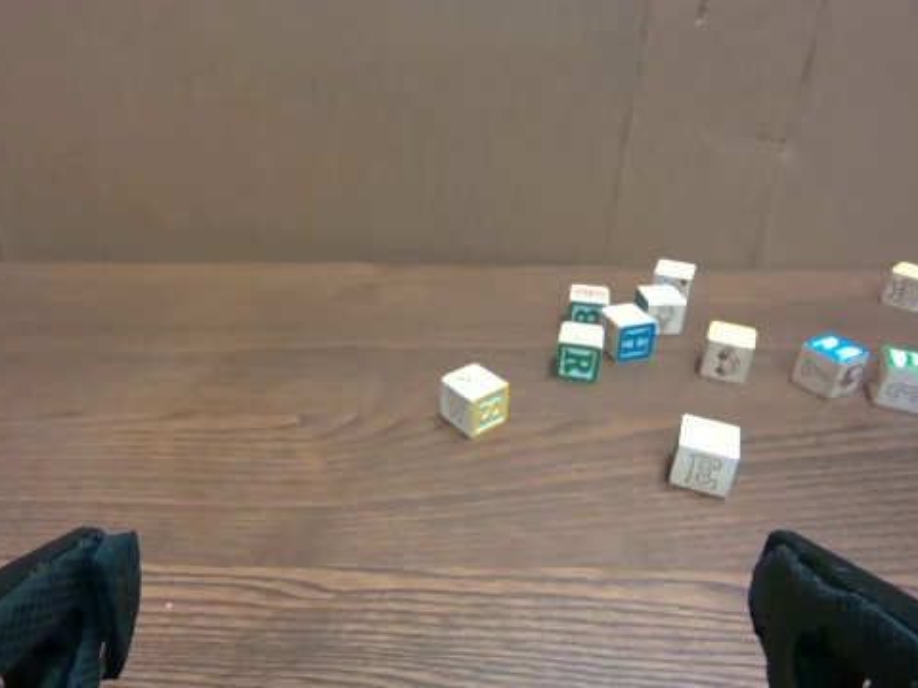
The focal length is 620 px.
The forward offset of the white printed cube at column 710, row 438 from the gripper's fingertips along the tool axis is 21cm.
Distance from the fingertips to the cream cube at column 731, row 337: 40cm.
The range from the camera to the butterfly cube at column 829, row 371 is 41cm.
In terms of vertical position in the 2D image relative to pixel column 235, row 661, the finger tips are further up.
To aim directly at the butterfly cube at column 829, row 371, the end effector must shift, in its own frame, down.
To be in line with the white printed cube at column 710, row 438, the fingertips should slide 16cm to the right.
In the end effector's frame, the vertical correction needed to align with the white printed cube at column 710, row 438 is 12cm down.
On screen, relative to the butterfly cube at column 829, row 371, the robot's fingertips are lower.
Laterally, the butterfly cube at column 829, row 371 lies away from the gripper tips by 27cm to the right.
